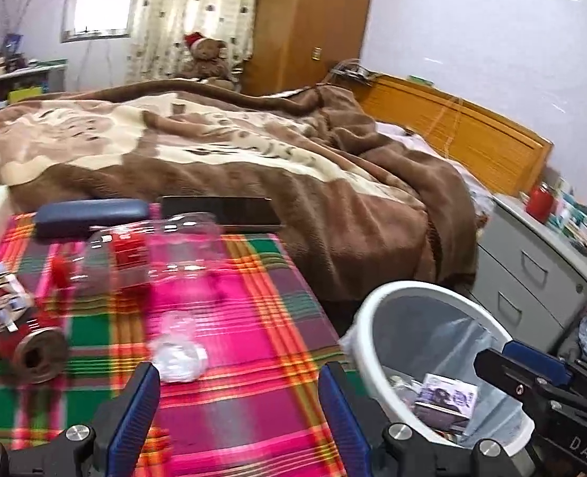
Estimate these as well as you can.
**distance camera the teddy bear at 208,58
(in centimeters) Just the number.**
216.5

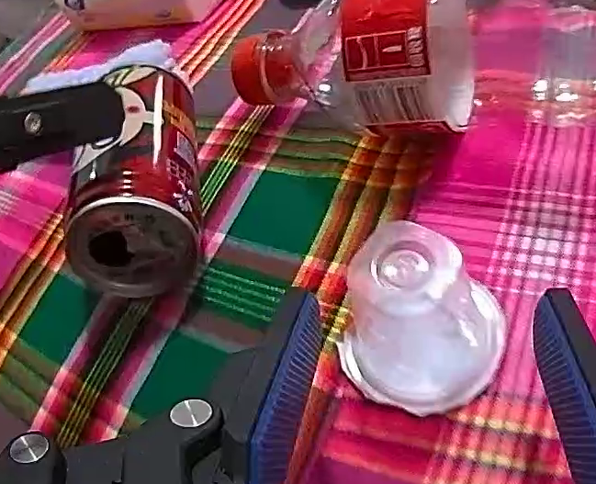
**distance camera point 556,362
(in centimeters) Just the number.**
9.6

